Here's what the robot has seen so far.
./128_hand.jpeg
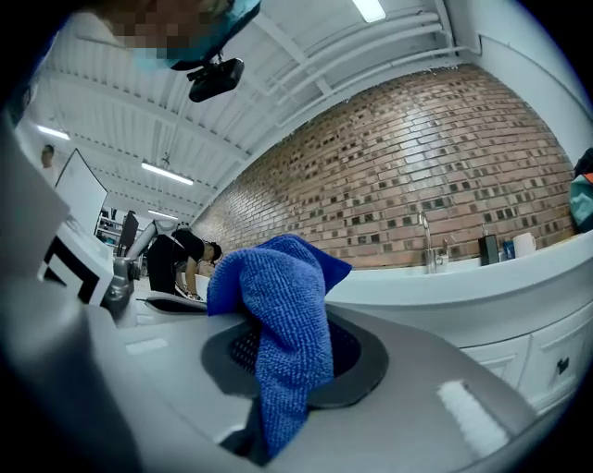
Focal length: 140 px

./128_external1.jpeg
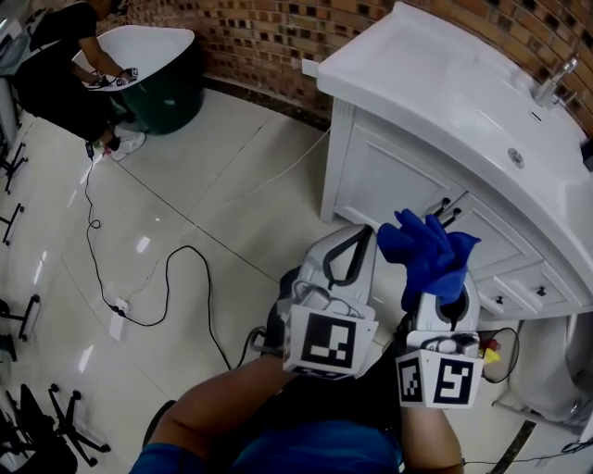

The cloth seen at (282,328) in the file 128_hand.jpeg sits 0.055 m from the camera.
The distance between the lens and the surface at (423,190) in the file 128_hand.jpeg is 0.546 m.
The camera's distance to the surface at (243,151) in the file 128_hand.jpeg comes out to 2.215 m.
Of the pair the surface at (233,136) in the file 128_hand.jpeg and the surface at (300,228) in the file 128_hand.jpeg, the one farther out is the surface at (233,136) in the file 128_hand.jpeg.
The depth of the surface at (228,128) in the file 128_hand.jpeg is 1.777 m.
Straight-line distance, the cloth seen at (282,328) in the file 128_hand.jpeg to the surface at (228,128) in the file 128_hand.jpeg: 2.662 m.
